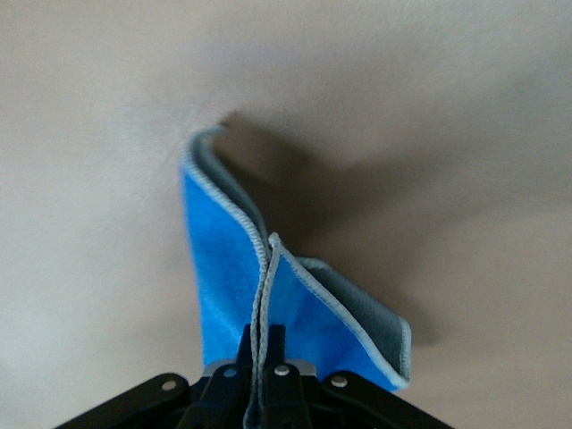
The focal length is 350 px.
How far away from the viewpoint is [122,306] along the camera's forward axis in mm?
299

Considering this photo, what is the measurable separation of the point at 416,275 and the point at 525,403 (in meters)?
0.13

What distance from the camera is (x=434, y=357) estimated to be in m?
0.24

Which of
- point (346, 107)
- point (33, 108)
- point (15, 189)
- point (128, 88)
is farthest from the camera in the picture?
point (15, 189)

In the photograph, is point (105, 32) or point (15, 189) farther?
point (15, 189)

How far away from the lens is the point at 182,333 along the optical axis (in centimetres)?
29.7

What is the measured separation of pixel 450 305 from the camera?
0.22 metres

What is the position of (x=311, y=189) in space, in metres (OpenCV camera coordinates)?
(0.014, -0.015, 0.202)

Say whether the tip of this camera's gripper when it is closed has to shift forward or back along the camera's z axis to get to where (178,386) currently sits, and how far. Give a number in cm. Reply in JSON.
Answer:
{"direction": "back", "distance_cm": 5.6}

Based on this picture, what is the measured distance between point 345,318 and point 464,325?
9.6cm

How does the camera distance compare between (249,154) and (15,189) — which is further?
(15,189)

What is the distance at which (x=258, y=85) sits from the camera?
180 millimetres

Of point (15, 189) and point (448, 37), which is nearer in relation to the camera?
point (448, 37)

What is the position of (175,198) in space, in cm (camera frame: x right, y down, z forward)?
(-7.4, -1.1, 22.9)

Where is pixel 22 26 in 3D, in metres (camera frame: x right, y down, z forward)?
(-0.152, -0.109, 0.197)

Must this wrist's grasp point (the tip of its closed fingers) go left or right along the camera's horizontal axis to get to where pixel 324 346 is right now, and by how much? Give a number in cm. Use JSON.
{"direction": "right", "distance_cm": 3.0}

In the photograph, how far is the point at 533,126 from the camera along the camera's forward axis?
15.9 cm

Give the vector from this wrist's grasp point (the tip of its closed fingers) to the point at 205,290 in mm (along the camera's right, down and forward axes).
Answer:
(-37, -17, 33)

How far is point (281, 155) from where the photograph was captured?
0.643ft

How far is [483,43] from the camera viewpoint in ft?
0.49

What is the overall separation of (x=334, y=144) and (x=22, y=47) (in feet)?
0.63

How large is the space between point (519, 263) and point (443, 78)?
0.11 meters

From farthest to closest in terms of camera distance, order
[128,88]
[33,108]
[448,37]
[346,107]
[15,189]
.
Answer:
[15,189], [33,108], [128,88], [346,107], [448,37]

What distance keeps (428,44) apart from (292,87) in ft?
0.22

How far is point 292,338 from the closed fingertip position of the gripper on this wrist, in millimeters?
19

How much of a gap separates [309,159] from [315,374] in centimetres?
11.2

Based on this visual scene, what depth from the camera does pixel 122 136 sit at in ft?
0.71
